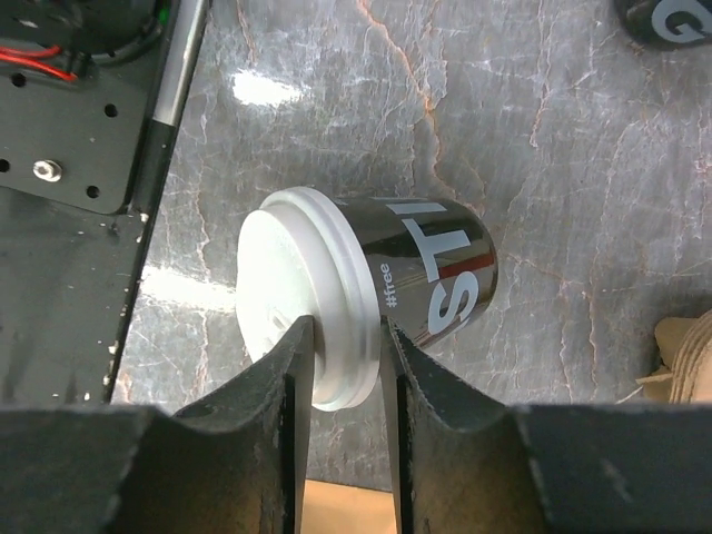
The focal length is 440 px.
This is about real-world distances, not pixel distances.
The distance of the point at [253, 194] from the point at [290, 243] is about 10.1 centimeters.
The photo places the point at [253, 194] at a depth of 23.3 centimeters.
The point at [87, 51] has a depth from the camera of 19.1 centimeters.
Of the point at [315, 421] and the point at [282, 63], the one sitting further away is the point at [315, 421].
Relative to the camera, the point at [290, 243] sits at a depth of 14.3 centimeters.
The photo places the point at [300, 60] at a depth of 22.3 centimeters.
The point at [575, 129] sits 25.3 centimeters from the camera.
